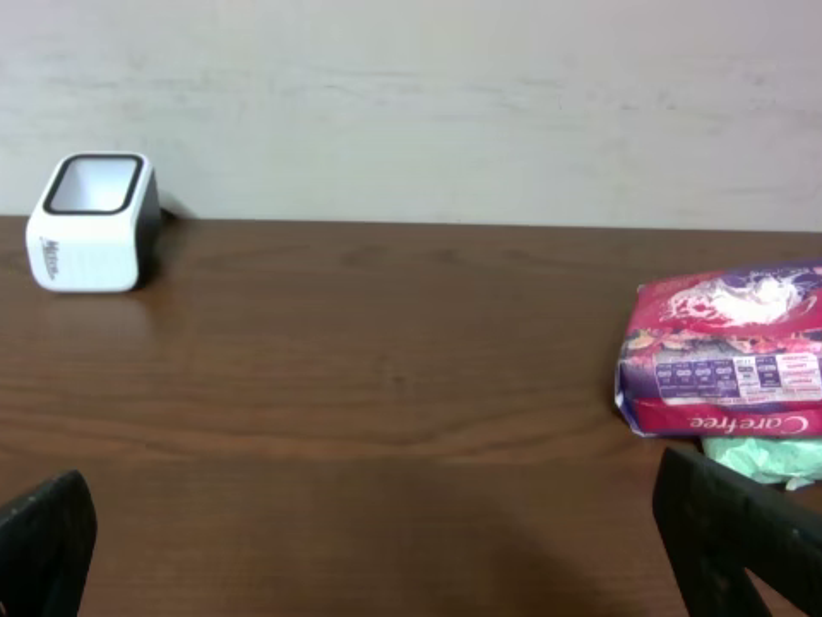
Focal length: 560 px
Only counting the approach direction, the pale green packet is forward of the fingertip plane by 16 centimeters.
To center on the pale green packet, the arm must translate right.
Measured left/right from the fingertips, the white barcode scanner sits 21 centimeters left.
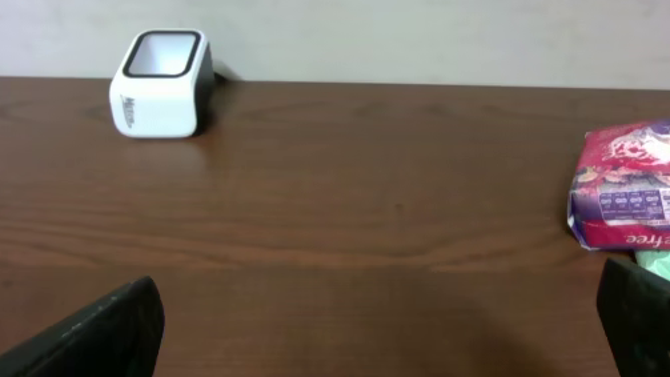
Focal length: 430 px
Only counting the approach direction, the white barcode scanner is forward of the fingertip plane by 35 centimeters.
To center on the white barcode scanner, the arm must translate left.
